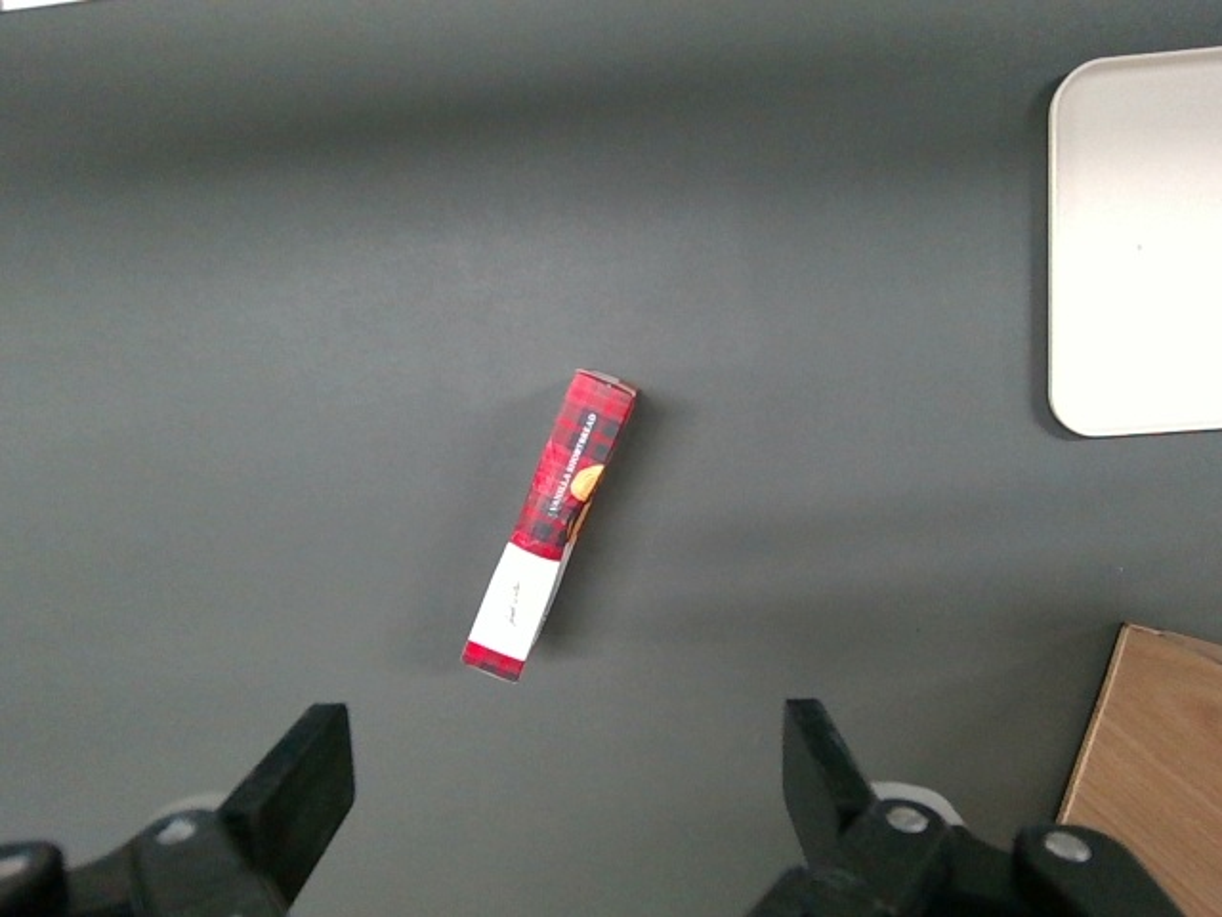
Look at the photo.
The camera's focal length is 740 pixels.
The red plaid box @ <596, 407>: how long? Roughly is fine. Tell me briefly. The longest side of the red plaid box @ <596, 407> is approximately 9 inches.
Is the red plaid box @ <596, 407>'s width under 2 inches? Yep.
